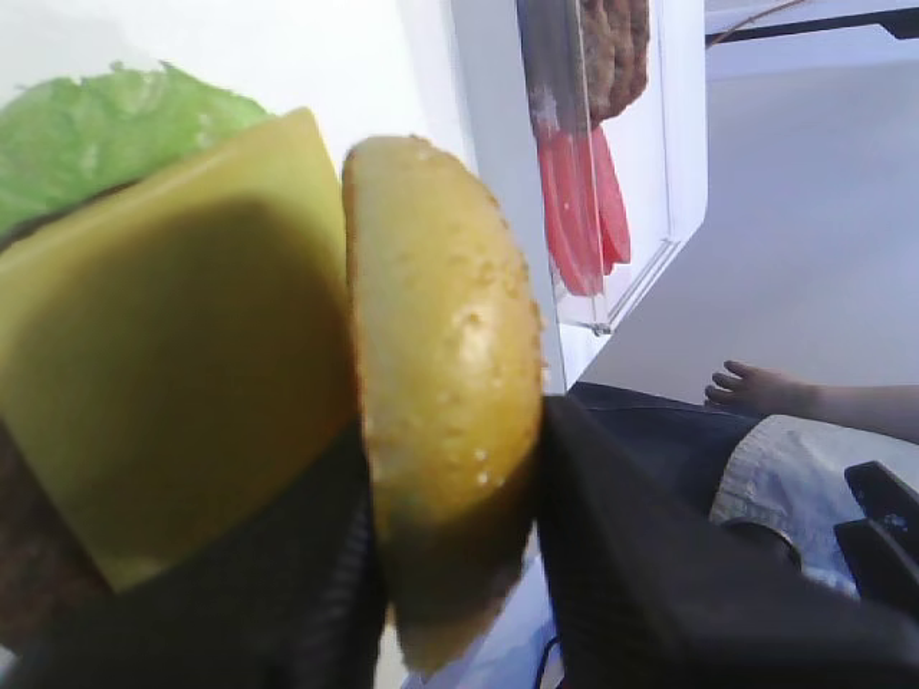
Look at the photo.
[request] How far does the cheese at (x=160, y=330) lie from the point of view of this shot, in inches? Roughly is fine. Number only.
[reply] 5
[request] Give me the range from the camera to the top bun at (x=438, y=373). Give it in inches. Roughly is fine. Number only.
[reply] 4
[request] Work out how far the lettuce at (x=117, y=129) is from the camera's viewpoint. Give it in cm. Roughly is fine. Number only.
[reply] 14
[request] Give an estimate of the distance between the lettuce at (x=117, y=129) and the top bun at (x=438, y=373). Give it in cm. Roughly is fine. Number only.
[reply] 9
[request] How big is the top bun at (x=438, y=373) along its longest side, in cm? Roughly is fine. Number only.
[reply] 8
